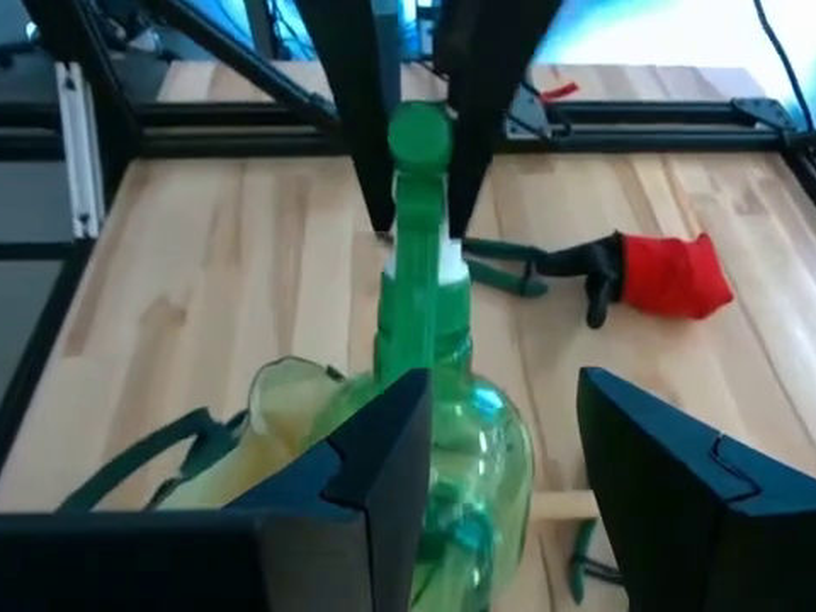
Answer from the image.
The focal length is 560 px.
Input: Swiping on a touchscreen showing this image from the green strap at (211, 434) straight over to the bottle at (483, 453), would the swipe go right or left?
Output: right
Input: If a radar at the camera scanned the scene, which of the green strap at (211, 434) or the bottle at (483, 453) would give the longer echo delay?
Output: the green strap
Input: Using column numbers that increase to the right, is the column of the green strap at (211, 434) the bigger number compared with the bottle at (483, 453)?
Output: no
